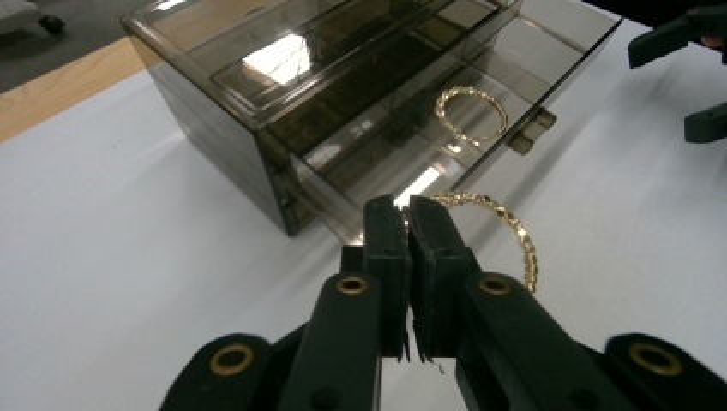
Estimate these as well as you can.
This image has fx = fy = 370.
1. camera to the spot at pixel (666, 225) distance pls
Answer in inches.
~10.4 inches
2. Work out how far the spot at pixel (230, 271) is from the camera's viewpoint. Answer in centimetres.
~24.4 centimetres
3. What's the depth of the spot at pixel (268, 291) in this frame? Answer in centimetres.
~23.7 centimetres
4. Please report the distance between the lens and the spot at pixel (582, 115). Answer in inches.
~12.7 inches
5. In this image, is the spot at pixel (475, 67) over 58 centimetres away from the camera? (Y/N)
N
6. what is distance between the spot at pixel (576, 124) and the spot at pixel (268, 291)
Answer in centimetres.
~28.5 centimetres
